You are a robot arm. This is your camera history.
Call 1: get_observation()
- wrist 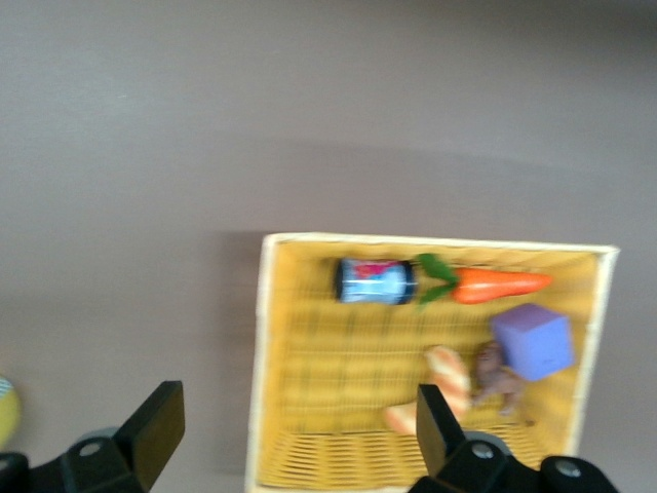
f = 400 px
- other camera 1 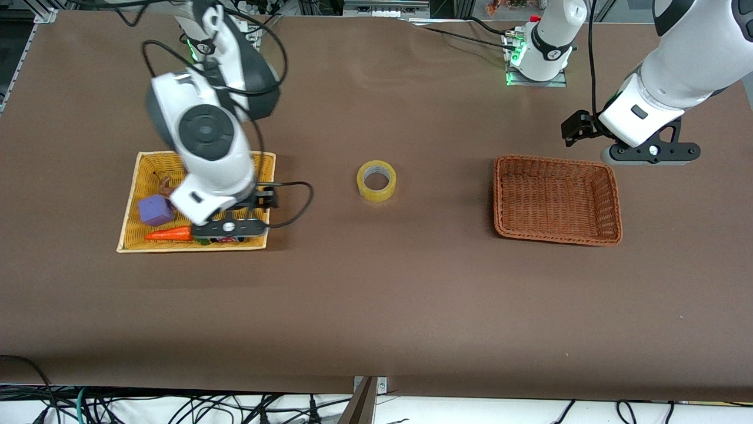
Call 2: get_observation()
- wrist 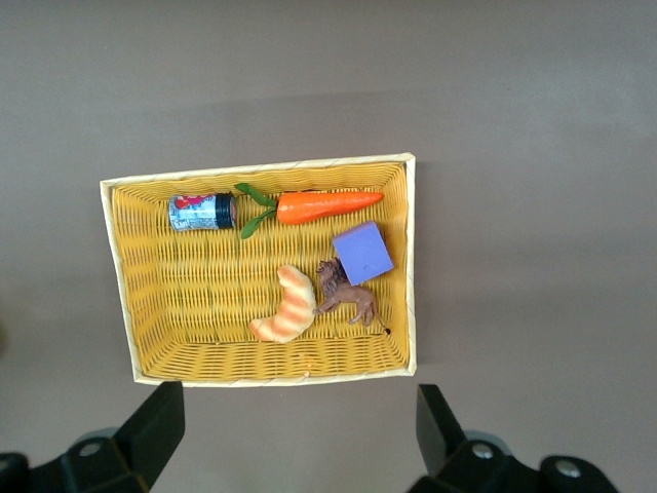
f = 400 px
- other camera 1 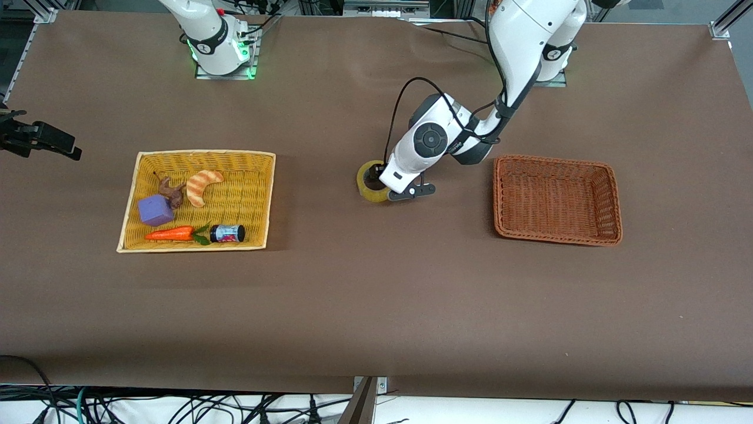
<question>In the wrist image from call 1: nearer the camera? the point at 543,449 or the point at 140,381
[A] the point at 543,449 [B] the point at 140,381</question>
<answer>[B]</answer>
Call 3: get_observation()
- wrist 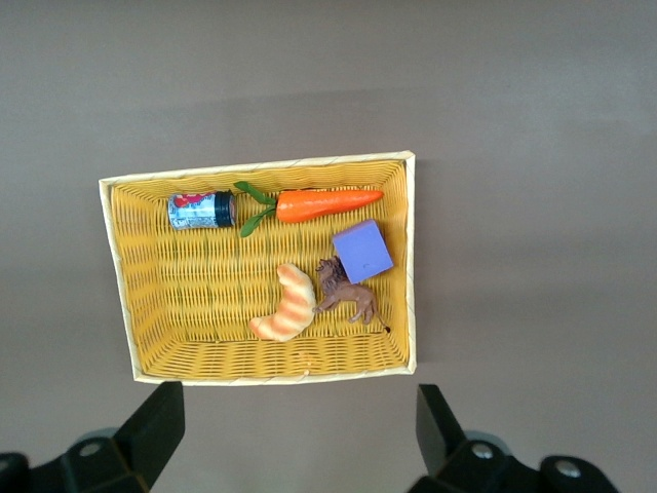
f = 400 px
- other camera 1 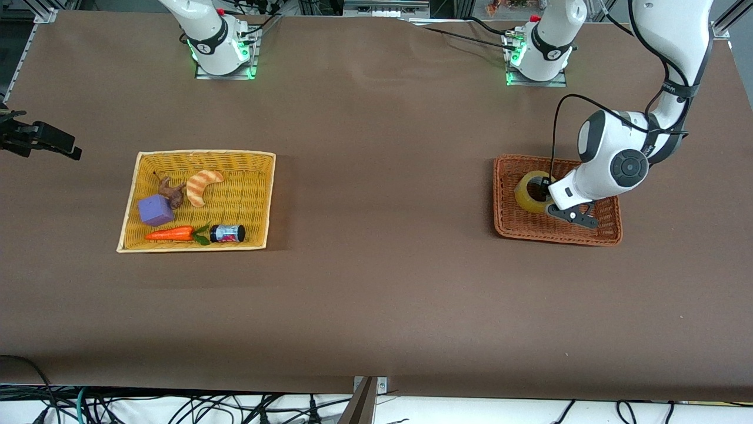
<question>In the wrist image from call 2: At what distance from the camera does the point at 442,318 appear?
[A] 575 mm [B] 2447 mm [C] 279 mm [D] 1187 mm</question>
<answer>[A]</answer>
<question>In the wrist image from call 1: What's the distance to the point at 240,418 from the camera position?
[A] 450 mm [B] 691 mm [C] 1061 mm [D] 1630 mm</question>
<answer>[A]</answer>
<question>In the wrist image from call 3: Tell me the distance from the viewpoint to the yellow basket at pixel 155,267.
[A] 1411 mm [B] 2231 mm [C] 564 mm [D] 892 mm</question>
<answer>[C]</answer>
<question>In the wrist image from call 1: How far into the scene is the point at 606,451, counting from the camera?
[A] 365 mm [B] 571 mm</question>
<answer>[B]</answer>
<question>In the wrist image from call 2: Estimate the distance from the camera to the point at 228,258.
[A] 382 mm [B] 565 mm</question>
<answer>[B]</answer>
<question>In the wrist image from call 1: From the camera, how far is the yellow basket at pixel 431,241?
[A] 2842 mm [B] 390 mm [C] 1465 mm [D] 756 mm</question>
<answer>[B]</answer>
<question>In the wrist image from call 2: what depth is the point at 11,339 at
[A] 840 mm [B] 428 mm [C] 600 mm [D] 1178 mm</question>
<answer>[C]</answer>
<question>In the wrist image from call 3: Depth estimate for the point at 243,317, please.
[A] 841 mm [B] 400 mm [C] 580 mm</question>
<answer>[C]</answer>
